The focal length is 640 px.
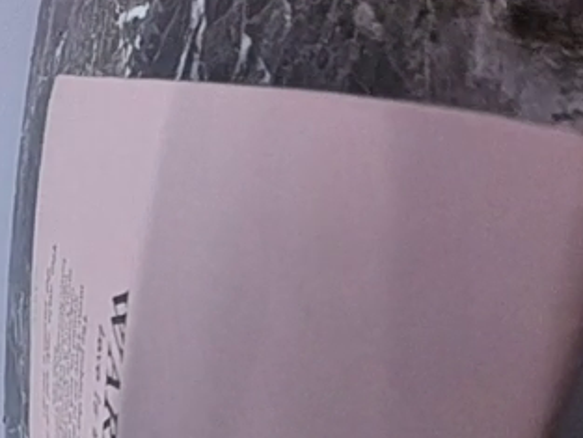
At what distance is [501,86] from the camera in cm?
11.1

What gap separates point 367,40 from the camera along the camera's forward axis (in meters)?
0.142

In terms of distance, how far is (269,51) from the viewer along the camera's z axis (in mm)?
175

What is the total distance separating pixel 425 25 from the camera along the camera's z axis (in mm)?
127

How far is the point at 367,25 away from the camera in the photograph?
14.1cm

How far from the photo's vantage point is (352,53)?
14.6 centimetres

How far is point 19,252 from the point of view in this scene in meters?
0.462

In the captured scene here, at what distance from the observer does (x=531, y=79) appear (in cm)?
10.5
